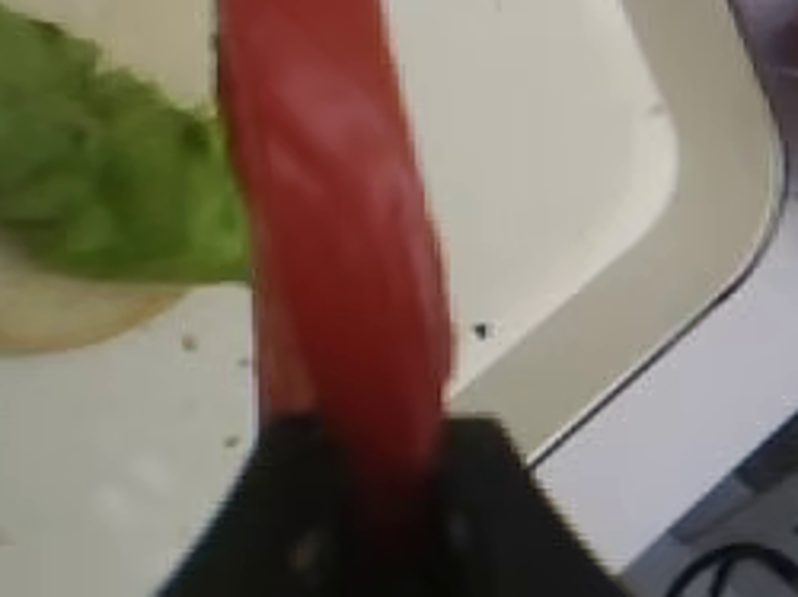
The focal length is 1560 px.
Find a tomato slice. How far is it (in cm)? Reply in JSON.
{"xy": [349, 266], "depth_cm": 10.5}
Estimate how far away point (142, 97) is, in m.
0.264
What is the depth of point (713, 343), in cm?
37.2
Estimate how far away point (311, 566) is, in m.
0.092
